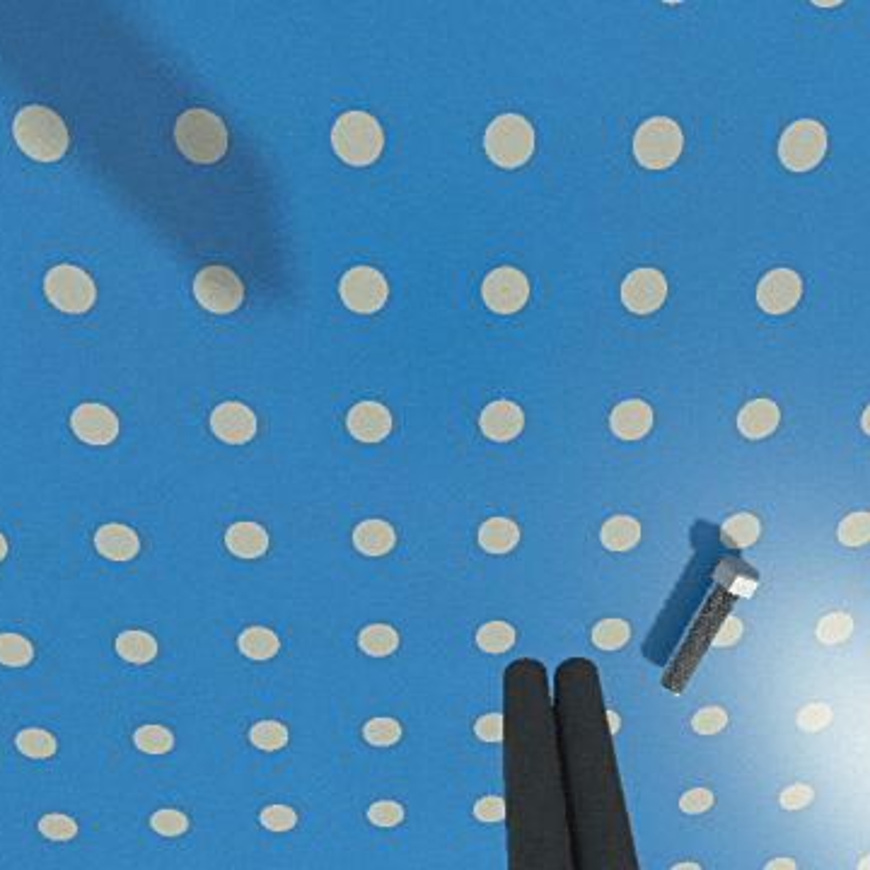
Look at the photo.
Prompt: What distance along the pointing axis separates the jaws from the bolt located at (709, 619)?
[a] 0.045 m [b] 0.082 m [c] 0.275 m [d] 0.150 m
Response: a

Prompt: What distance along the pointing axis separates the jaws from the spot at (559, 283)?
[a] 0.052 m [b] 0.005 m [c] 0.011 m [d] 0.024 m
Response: a

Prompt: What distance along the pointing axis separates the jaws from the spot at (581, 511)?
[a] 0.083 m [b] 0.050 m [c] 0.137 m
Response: b

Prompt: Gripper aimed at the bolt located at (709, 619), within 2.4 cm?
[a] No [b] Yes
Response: a

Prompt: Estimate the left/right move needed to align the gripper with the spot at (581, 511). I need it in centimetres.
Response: 1.1 cm right

